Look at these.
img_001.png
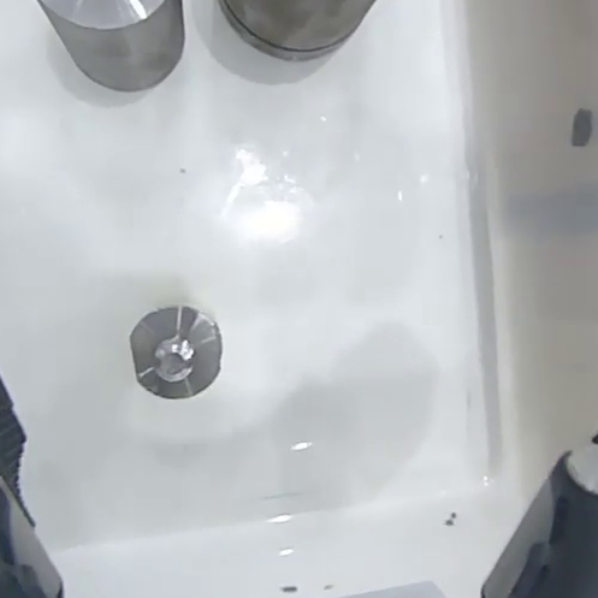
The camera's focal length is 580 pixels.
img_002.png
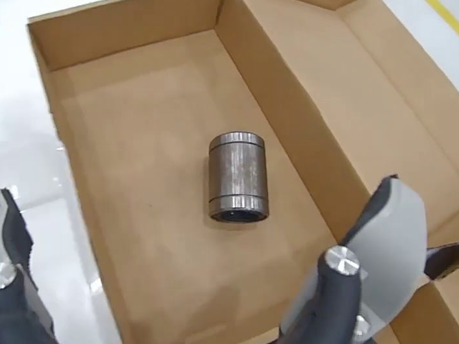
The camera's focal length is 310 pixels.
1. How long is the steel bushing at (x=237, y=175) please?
81 millimeters
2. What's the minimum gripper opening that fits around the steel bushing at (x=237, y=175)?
50 millimeters
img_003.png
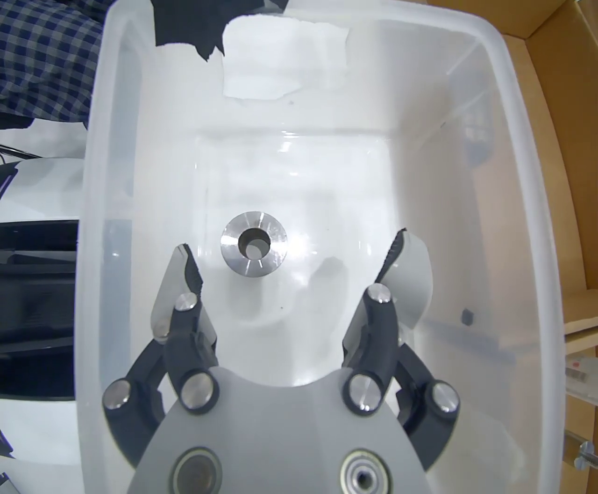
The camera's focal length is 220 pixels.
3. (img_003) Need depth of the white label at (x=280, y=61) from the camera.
125 millimeters
